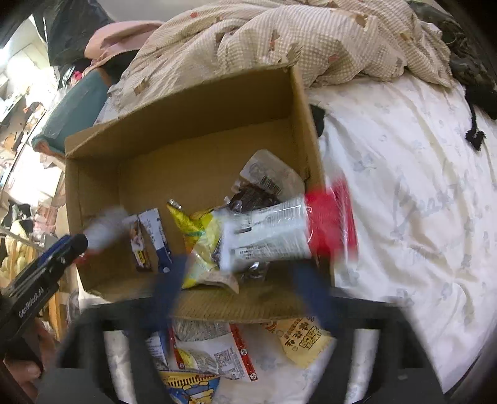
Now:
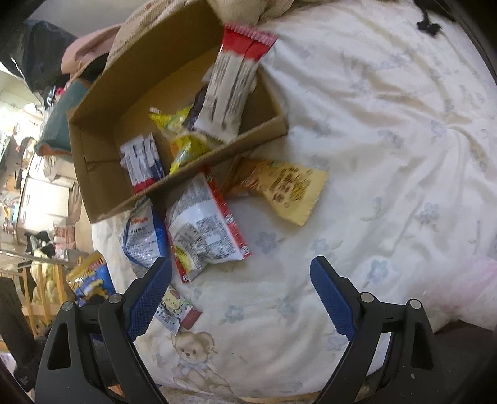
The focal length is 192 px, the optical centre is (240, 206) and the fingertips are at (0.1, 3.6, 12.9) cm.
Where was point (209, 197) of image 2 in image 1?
[227, 330]
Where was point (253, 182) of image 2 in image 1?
[271, 325]
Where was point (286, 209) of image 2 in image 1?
[294, 352]
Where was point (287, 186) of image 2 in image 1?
[301, 333]
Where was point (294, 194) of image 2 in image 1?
[304, 341]
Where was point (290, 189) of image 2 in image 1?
[302, 335]
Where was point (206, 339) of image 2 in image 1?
out of view
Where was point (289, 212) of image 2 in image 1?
[295, 355]
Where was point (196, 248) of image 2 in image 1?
[208, 367]
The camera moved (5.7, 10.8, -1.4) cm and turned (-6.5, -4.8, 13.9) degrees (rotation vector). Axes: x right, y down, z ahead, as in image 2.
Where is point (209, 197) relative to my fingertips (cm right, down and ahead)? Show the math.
In image 1: (227, 330)
Lens distortion: too large to triangulate
Depth ≈ 18.1 cm
Right of the camera = (x − centre x) × depth / focal length = (209 − 240) × 18.1 / 192 = -2.9 cm
Down from the camera = (y − centre y) × depth / focal length = (197 − 206) × 18.1 / 192 = -0.8 cm
From the fingertips = (right, down, depth) − fingertips = (-2.9, -0.8, 18.1) − (0.1, 3.6, 12.9) = (-3.0, -4.4, 5.2) cm
Would the fingertips close on that exact spot? no
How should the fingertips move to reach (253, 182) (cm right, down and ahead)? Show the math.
In image 1: (271, 325)
Lens distortion: too large to triangulate
Depth ≈ 18.3 cm
Right of the camera = (x − centre x) × depth / focal length = (253 − 240) × 18.3 / 192 = 1.2 cm
Down from the camera = (y − centre y) × depth / focal length = (182 − 206) × 18.3 / 192 = -2.3 cm
From the fingertips = (right, down, depth) − fingertips = (1.2, -2.3, 18.3) − (0.1, 3.6, 12.9) = (1.1, -5.9, 5.4) cm
Would the fingertips close on that exact spot? no
